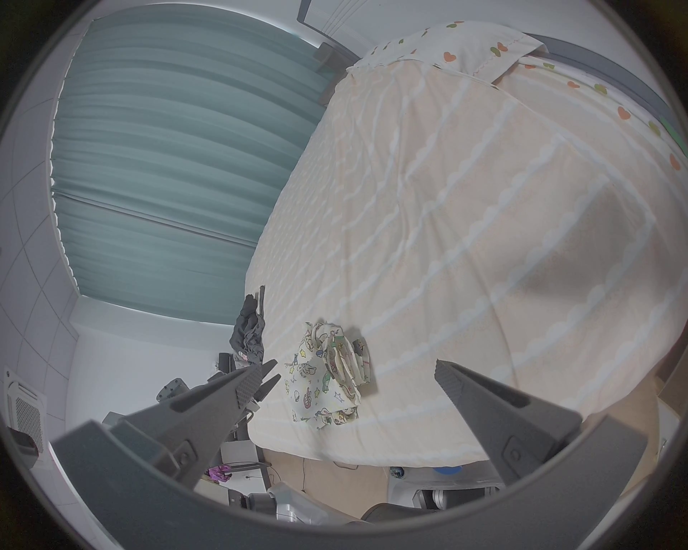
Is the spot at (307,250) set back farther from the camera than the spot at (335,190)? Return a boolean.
True

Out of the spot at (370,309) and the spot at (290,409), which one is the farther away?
The spot at (290,409).

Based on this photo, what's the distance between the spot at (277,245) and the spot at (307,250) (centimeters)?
43.6 centimetres.

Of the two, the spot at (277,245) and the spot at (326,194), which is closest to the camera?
The spot at (326,194).

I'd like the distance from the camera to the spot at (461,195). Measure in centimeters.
21.8 centimetres.

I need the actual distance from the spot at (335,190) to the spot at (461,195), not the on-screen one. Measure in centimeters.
37.8 centimetres.

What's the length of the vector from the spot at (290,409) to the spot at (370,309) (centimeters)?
46.8 centimetres.

